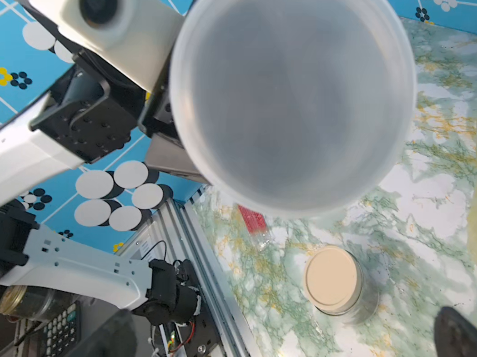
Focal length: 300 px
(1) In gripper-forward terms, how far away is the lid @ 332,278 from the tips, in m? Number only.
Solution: 0.23
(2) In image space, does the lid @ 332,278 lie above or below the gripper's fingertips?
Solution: above
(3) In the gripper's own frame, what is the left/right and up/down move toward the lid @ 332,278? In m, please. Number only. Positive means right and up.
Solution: [+0.07, -0.23]
